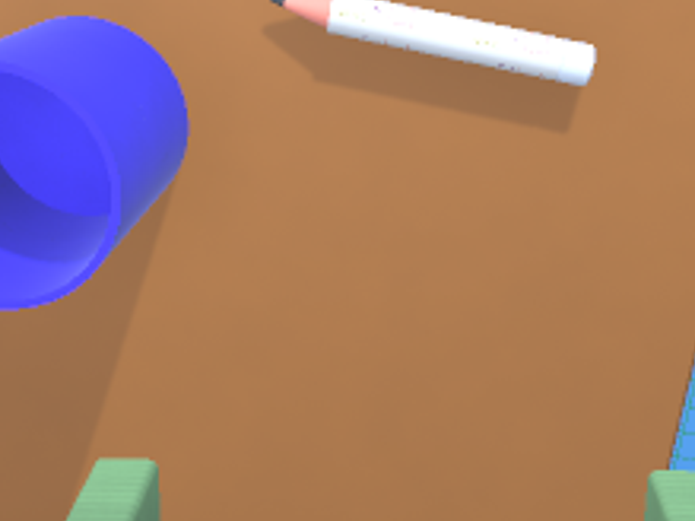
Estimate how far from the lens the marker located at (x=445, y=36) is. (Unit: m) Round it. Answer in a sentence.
It's about 0.40 m away.
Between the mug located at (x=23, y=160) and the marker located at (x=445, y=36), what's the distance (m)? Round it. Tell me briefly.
Somewhere around 0.17 m.
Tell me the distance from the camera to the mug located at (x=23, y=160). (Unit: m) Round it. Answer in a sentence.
It's 0.44 m away.
